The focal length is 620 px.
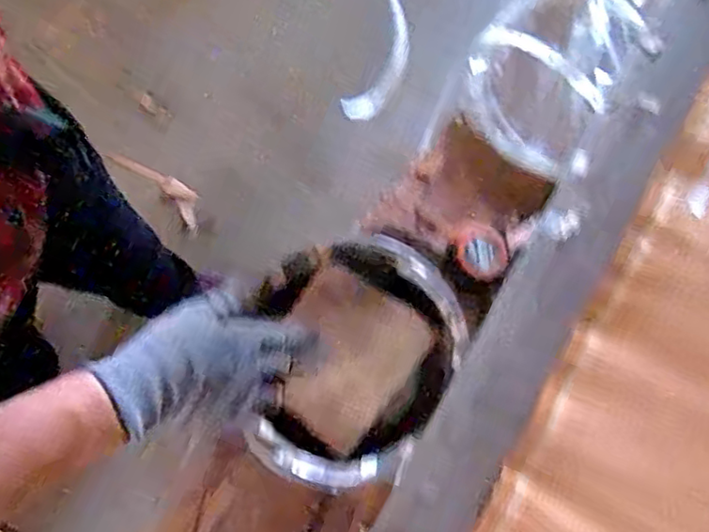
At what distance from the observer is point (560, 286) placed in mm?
424

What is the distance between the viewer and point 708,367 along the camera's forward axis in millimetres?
404

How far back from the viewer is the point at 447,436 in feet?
1.332

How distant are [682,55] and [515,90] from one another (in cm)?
18.3

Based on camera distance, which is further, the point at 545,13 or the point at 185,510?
the point at 545,13

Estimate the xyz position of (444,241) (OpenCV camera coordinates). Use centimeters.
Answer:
(8.7, -2.4, 59.8)

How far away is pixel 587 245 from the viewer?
0.426 m

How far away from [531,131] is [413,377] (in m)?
0.267

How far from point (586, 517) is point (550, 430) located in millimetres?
55

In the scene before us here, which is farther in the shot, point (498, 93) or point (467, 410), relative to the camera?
point (498, 93)

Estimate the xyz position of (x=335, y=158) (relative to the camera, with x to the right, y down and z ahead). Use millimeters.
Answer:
(-38, -220, 1278)

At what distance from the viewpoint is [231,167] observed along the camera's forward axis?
1.320m

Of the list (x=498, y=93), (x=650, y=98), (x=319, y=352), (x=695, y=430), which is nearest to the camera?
(x=695, y=430)

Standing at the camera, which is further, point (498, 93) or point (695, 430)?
point (498, 93)

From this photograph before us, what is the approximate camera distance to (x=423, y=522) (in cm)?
38.7

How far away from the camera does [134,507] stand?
55.3cm

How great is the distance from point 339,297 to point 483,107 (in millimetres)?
247

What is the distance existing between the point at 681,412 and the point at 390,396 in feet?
0.753

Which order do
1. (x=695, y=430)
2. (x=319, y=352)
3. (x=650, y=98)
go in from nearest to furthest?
(x=695, y=430)
(x=650, y=98)
(x=319, y=352)

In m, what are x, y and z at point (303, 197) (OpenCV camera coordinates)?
(-0.106, -0.142, 1.307)

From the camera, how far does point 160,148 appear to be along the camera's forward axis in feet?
4.347

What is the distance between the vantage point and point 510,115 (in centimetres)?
61.5

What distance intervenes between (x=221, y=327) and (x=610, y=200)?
0.290 metres
